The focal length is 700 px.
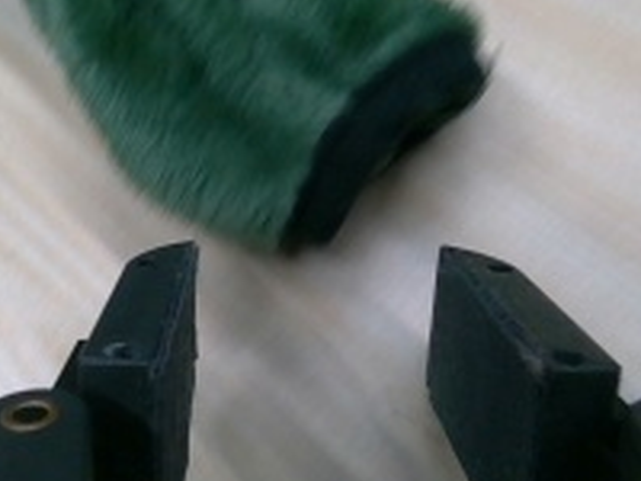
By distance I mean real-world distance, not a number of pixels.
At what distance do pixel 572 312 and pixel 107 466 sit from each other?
0.082 metres

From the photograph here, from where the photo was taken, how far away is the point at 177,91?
0.408 feet

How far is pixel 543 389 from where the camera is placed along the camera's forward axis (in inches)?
2.74

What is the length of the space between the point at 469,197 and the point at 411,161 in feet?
0.042

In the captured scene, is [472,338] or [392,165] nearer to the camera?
[472,338]

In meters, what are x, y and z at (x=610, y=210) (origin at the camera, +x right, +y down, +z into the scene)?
(0.051, -0.005, 0.129)

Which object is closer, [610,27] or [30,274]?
[30,274]

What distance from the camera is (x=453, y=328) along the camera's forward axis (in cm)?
9.0

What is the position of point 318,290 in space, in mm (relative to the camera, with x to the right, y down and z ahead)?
(-1, 9, 124)

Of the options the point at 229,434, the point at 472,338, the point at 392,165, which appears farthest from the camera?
the point at 392,165

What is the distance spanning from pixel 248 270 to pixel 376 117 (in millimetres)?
35

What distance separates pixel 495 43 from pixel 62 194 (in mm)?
94

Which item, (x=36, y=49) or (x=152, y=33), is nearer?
(x=152, y=33)

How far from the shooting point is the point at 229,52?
12.4cm

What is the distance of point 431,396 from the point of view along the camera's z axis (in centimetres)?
11.4

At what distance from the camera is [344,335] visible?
12.0 centimetres

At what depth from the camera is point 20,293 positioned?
0.126m

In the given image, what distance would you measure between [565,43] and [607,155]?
0.028 metres

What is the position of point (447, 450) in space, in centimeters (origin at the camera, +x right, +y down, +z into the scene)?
(1.9, 3.3, 11.1)

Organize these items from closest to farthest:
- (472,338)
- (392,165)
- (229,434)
(472,338) → (229,434) → (392,165)

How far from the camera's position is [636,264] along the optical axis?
12.4 cm

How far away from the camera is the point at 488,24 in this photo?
0.151m
